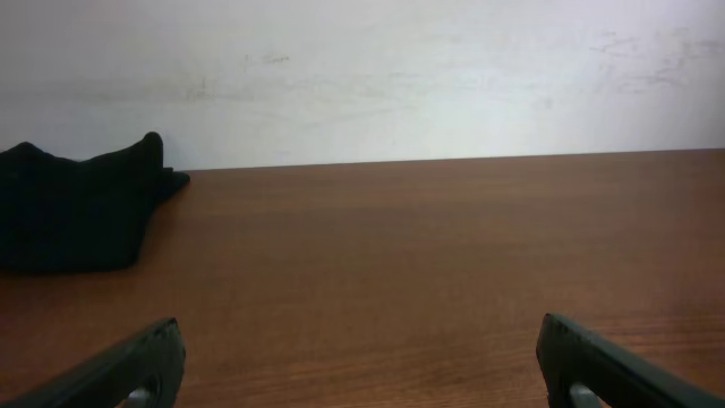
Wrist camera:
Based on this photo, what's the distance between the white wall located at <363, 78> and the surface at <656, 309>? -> 476 mm.
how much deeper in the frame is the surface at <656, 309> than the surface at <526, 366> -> 55 mm.
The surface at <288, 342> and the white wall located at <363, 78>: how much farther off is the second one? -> 268 mm.
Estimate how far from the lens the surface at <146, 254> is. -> 426 mm.
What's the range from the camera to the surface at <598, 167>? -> 658 mm.
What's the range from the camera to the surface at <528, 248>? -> 440 mm.
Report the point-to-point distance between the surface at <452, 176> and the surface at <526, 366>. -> 366 mm.
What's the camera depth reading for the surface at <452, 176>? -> 615 mm.
